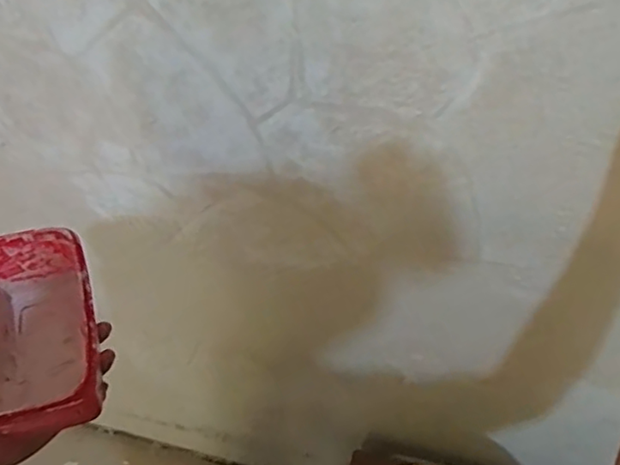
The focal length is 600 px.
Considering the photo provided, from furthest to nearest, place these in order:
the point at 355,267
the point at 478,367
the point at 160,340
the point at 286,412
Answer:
the point at 286,412
the point at 160,340
the point at 478,367
the point at 355,267

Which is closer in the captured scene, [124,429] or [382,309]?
[382,309]

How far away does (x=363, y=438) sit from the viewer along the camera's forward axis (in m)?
1.15

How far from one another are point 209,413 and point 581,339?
31.90 inches

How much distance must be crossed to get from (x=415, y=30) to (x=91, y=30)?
0.29 meters

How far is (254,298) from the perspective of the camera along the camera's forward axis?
0.86 meters

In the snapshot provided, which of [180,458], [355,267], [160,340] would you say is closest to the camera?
[355,267]

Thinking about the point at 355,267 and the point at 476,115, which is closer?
the point at 476,115

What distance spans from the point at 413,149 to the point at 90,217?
45.2cm

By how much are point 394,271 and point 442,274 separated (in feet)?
0.19

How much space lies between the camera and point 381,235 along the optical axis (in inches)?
26.86

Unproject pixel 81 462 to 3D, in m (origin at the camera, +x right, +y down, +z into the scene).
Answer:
(-0.576, 0.582, 1.521)

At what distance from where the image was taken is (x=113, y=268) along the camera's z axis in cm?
85.9

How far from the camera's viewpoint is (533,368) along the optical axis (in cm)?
82.8

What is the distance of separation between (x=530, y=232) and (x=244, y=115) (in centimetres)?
31.2

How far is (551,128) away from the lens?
1.654ft

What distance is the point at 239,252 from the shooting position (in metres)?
0.78

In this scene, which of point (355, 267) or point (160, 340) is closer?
point (355, 267)

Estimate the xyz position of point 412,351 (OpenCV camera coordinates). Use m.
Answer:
(0.147, 0.171, 0.859)

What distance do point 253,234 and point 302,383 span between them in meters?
0.39

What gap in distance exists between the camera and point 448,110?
1.699 ft

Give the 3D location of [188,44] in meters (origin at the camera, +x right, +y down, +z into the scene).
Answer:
(-0.108, -0.167, 0.533)

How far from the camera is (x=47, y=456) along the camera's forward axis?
4.996 feet
